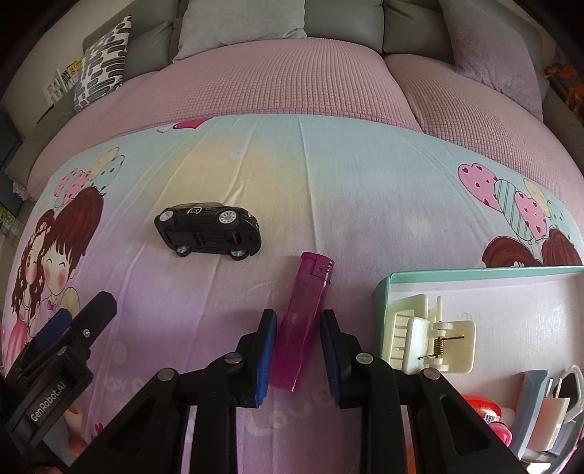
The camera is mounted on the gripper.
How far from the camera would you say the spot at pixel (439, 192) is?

around 15.1 centimetres

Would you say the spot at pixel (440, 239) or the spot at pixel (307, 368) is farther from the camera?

the spot at pixel (440, 239)

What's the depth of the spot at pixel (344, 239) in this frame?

around 14.0 centimetres

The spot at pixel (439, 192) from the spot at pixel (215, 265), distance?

around 18.0 centimetres

